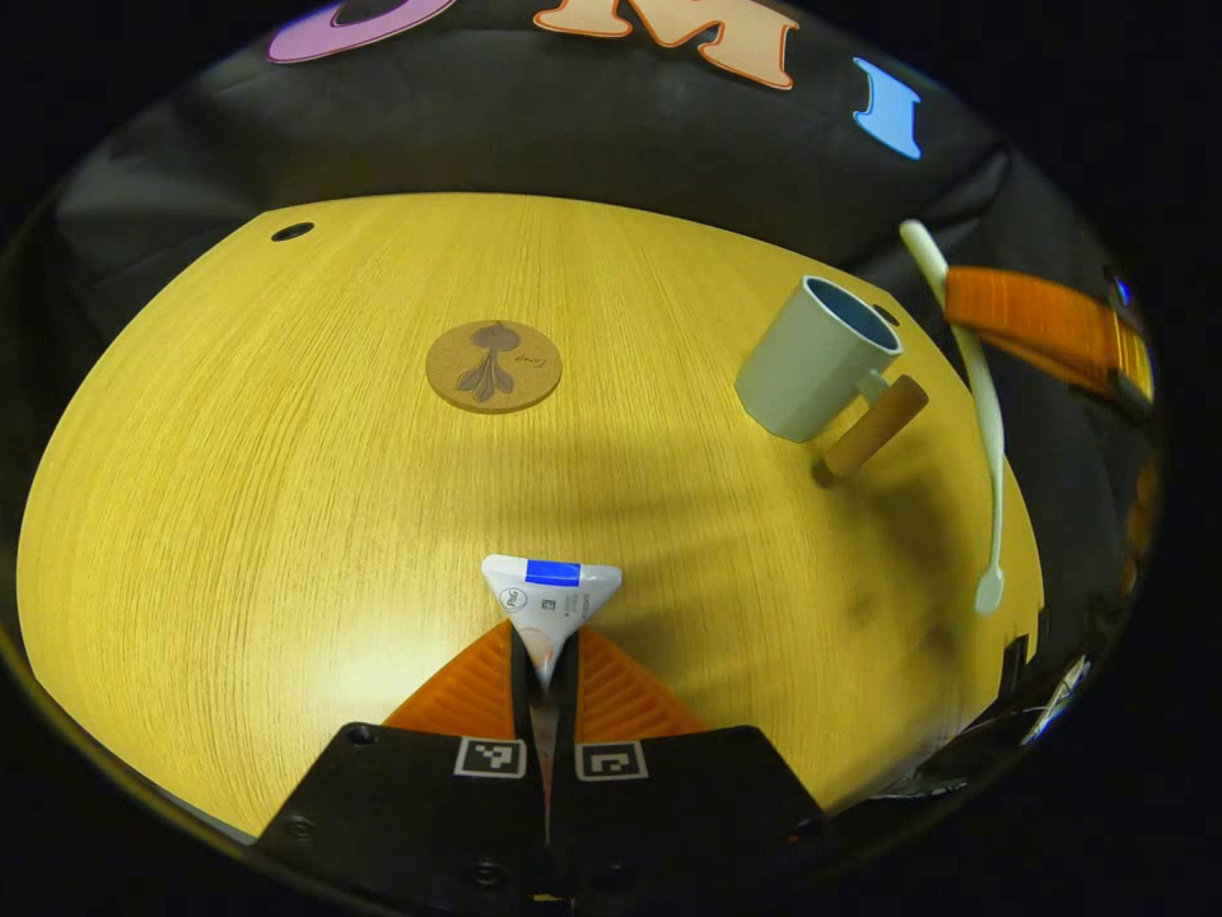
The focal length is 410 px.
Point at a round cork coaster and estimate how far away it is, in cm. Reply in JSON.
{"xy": [494, 367], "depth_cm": 22.2}
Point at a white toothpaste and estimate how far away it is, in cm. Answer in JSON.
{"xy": [550, 594], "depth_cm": 11.9}
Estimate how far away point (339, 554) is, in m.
0.16
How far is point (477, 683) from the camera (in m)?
0.10
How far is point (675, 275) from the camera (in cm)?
32.7
